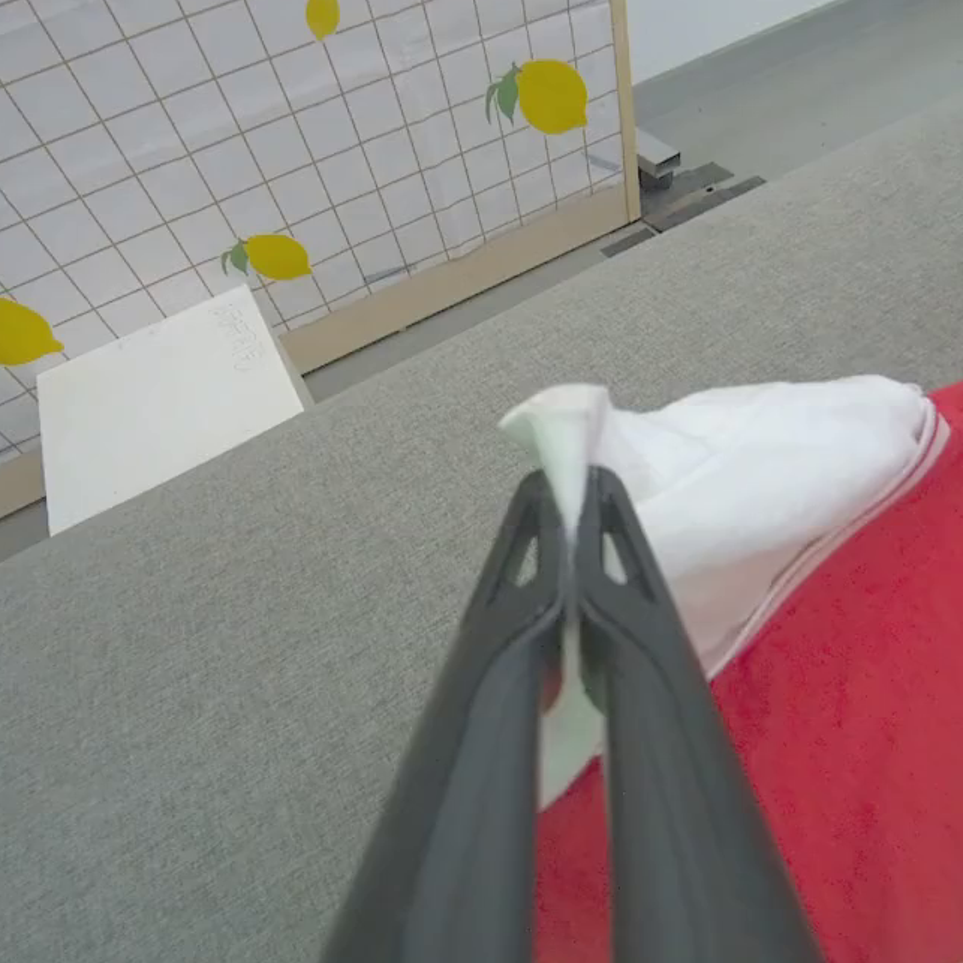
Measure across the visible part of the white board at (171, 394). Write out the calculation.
Actual size: about 22.8 cm
Endpoints: (42, 456), (279, 344)
Apparent size = sqrt((279 - 42)^2 + (456 - 344)^2) = 262 px
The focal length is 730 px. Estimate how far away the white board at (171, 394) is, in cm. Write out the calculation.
Distance = focal length * actual size / apparent size = 730 * 22.8 / 262 = 63.5 cm
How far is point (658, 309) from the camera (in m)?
0.315
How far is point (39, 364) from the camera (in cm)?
70.1
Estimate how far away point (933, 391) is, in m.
0.254
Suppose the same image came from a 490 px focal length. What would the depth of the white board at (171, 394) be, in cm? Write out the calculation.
Distance = focal length * actual size / apparent size = 490 * 22.8 / 262 = 42.6 cm
